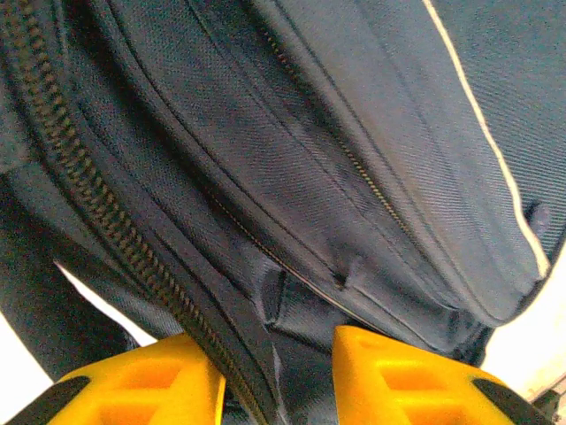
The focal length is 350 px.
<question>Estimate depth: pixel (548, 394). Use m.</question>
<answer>Approx. 0.456 m.</answer>
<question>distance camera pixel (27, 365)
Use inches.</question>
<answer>Approx. 5.3 in.</answer>
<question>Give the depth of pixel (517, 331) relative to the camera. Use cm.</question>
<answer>Approx. 36.9 cm.</answer>
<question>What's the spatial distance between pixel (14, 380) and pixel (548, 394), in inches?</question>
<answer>Approx. 23.2 in.</answer>
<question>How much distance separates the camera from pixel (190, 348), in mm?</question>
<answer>Approx. 77 mm.</answer>
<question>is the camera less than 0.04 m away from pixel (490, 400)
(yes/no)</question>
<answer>No.</answer>
